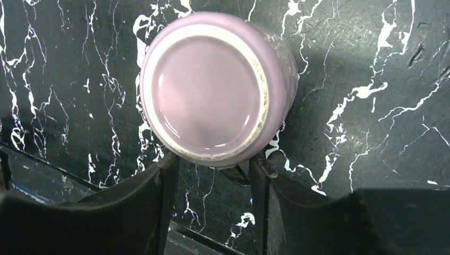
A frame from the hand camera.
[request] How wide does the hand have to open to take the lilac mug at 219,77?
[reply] approx. 0.077 meters
